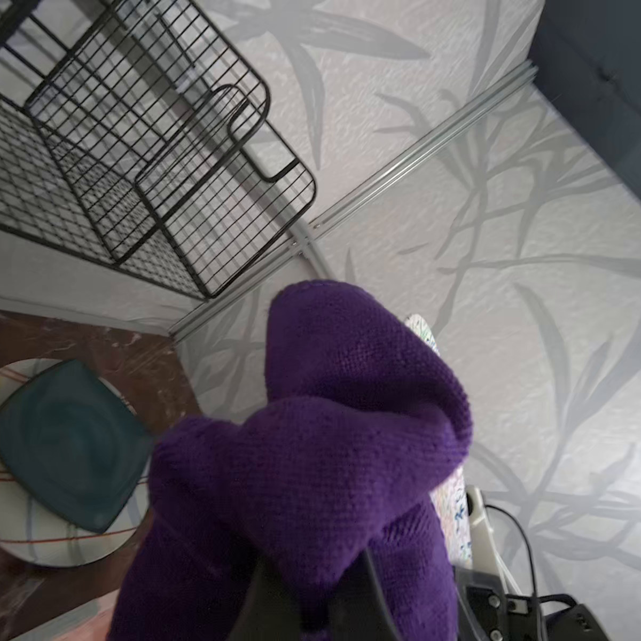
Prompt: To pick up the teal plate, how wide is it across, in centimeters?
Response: 18.8 cm

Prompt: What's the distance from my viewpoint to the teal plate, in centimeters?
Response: 45.5 cm

